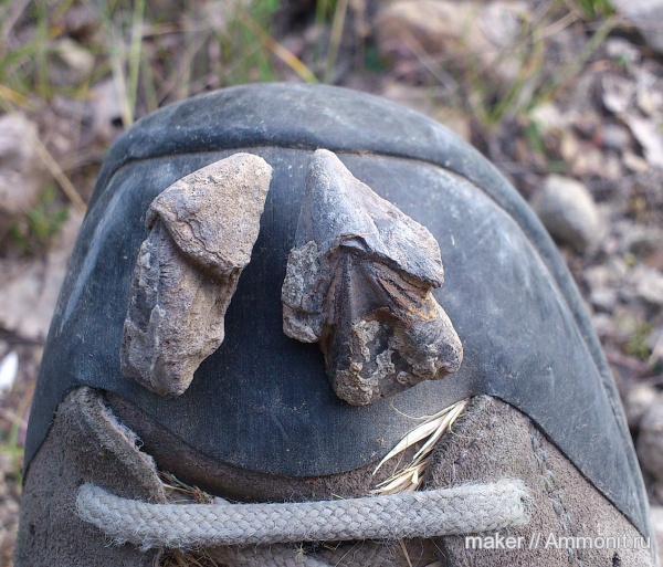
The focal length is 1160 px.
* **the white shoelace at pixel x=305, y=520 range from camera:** 6.1 in
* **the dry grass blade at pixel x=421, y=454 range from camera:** 6.4 in
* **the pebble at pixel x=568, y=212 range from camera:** 11.5 in
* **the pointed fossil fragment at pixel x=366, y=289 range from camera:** 5.7 in
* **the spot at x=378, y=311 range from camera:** 5.8 in
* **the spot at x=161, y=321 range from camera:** 5.6 in
